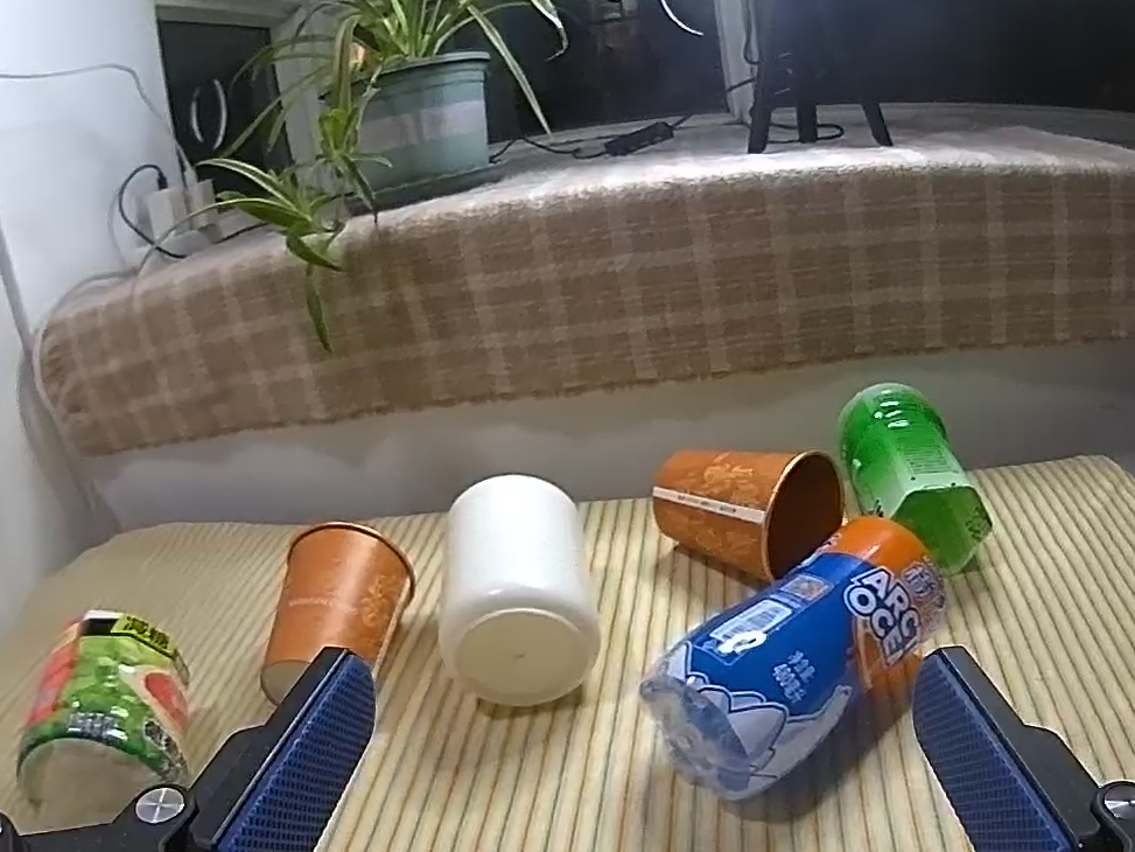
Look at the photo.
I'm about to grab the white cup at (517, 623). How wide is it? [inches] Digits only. 2.6
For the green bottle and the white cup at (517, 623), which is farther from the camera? green bottle
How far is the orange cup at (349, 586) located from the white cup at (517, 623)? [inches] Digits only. 3.7
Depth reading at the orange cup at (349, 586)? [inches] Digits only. 12.5
